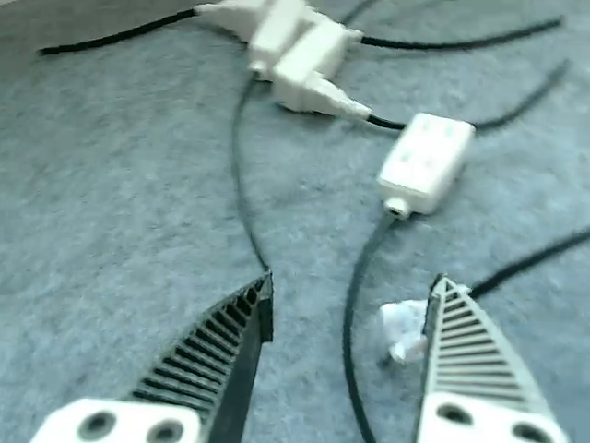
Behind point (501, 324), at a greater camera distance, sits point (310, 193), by 1.9 in.
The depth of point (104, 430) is 2.9 in.
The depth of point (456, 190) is 8.3 in.
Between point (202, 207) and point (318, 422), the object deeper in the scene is point (202, 207).
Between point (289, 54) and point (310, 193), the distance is 3.3 in.
